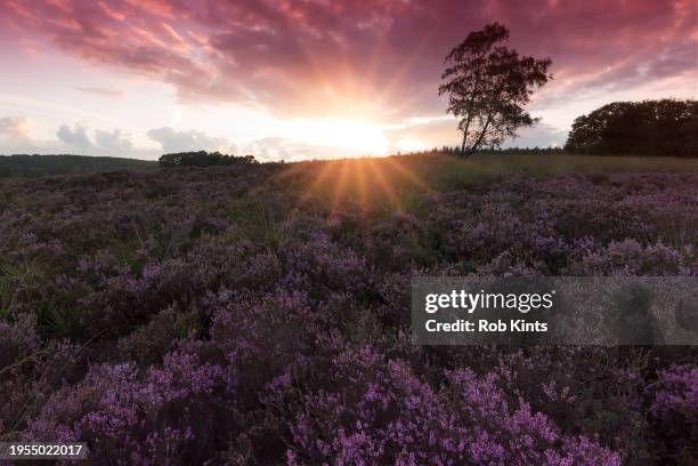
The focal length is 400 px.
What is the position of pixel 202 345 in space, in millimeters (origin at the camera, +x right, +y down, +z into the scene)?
(-1106, 848, 3006)

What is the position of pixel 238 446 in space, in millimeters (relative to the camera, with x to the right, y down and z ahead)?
(-581, 1122, 2102)

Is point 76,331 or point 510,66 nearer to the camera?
point 76,331

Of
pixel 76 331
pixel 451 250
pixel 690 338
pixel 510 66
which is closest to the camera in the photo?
pixel 690 338

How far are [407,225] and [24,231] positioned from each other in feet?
24.7

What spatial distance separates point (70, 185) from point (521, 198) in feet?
64.6

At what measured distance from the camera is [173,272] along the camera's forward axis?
14.4 ft

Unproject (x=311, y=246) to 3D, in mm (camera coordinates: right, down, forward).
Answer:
(-456, 161, 4898)

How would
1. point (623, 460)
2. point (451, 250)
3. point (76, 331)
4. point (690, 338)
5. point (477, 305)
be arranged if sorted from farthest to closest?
point (451, 250)
point (76, 331)
point (477, 305)
point (690, 338)
point (623, 460)

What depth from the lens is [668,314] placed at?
269cm

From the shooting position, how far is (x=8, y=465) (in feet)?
6.13

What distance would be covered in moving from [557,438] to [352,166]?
17262 millimetres

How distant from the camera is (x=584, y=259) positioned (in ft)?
12.2

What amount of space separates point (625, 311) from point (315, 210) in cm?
593

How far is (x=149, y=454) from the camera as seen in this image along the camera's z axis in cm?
204

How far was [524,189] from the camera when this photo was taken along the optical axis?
991 cm

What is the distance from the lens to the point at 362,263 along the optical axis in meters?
4.46

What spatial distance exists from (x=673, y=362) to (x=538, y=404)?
3.24 ft

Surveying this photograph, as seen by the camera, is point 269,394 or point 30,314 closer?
point 269,394

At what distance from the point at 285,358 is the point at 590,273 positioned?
8.69ft

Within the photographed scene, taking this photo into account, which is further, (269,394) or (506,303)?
(506,303)

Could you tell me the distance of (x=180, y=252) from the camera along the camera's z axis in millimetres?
5988

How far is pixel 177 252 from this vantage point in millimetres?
5570
